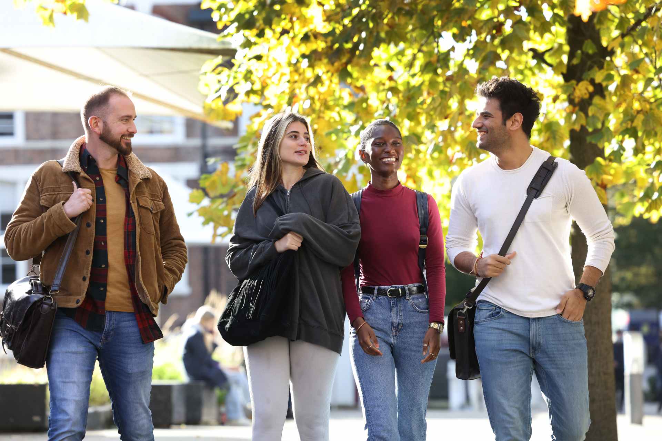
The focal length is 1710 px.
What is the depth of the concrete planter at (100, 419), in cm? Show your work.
Opposite edges: (86, 424), (114, 424)
Actual span ≈ 31.3 cm
Span in the image = 114 − 86 = 28 px
Distance = focal length × actual span / span in the image = 1710 × 31.3 / 28 = 1911.5 cm
